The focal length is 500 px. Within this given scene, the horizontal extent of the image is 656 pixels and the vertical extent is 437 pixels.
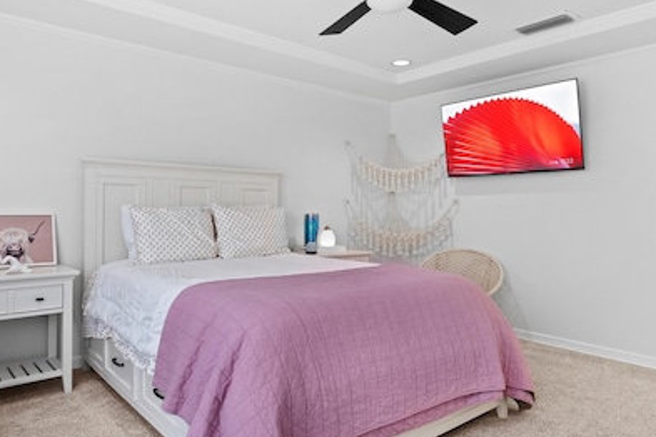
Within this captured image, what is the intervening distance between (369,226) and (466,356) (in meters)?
2.88

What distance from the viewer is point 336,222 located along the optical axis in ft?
16.8

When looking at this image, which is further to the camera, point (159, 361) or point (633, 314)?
point (633, 314)

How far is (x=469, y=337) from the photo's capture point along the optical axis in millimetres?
2548

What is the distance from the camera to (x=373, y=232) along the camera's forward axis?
207 inches

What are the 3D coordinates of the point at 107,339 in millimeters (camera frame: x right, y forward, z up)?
(-1323, 2954, -722)

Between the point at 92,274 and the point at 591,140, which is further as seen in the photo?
the point at 591,140

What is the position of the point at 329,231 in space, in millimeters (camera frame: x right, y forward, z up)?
(5, 4689, -114)

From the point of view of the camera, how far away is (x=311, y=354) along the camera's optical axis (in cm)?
196

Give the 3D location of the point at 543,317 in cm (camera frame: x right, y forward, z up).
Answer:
(183, 441, -84)

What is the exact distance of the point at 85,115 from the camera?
342cm

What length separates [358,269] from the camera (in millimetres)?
3045

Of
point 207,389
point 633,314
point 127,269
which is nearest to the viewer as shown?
point 207,389

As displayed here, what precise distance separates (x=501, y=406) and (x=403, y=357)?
2.82 feet

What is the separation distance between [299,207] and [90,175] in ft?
6.44

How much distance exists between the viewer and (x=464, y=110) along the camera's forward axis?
15.4 ft

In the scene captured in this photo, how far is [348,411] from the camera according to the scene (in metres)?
2.02

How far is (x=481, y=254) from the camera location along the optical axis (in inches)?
184

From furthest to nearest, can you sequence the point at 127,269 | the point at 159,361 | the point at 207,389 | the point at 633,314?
the point at 633,314, the point at 127,269, the point at 159,361, the point at 207,389

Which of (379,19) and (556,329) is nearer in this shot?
(379,19)

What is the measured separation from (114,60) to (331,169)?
2.29 m

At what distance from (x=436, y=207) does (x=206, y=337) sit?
3.59m

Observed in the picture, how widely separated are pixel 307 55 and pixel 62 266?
2.42m
